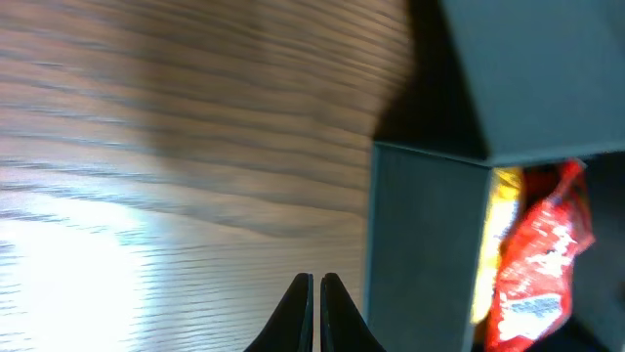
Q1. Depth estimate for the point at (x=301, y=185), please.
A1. 18.1 cm

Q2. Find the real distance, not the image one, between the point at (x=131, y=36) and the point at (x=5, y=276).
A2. 11.4 cm

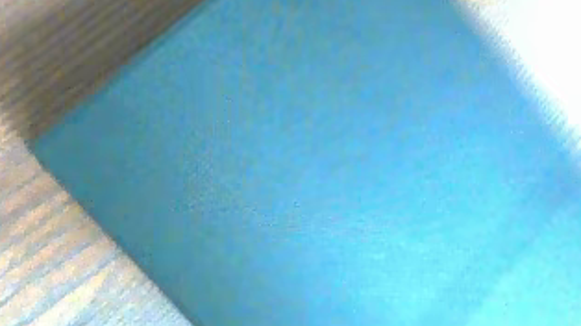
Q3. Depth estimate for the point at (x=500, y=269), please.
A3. 31.5 cm

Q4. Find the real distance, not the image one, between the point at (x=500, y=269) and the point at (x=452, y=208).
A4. 4.2 cm

